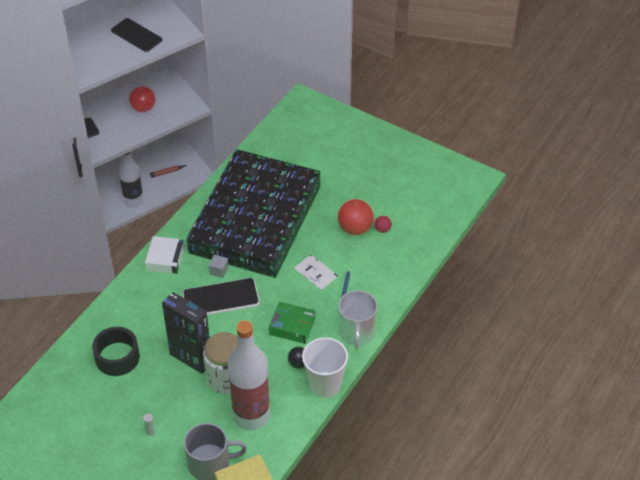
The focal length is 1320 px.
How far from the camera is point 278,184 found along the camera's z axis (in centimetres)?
299.9

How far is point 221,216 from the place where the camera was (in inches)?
115.66

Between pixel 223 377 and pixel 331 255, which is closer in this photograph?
pixel 223 377

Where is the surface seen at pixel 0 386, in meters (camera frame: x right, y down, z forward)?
(-0.864, 0.396, 3.559)

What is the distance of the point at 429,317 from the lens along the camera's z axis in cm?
370.3

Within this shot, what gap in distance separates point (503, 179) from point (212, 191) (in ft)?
2.249

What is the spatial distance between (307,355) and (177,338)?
26.9 cm

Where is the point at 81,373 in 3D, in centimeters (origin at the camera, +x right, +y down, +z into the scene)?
(-49.6, 27.8, 273.6)

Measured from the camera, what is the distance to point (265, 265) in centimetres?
287.2

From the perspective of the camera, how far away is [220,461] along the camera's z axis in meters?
2.537

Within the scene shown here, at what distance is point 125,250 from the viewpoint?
3.864 m

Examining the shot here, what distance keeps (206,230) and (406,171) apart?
51.2 cm

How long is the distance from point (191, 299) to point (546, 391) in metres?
1.160

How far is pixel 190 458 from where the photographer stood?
8.289 ft

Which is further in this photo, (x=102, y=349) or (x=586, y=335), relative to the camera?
(x=586, y=335)

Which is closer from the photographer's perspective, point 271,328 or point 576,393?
point 271,328

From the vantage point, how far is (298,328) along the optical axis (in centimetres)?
277.0

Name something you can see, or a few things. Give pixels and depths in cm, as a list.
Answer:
- box (186,331): 264.4 cm
- mug (209,450): 261.2 cm
